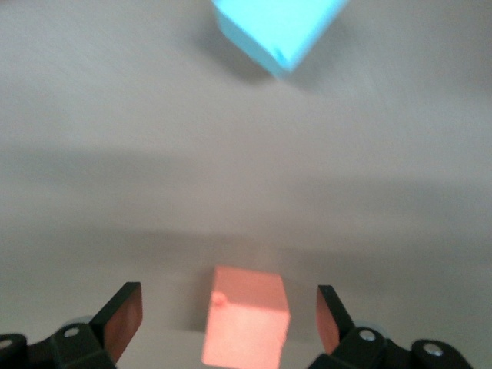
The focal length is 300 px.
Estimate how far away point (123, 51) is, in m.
0.239
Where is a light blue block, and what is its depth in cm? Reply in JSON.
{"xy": [275, 31], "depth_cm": 17.5}
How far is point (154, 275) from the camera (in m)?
0.285
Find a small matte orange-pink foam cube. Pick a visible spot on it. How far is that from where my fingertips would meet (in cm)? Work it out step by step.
Where the fingertips would meet: at (229, 300), depth: about 16.4 cm
Small matte orange-pink foam cube: at (248, 320), depth: about 22.1 cm
Forward = object depth - fingertip depth = 22.1 - 16.4 = 5.7 cm
Right of the fingertips: about 1.1 cm
Down from the fingertips: about 3.7 cm
Distance = sqrt(forward^2 + right^2 + down^2) = sqrt(5.7^2 + 1.1^2 + 3.7^2) = 6.9 cm
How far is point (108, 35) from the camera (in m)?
0.236
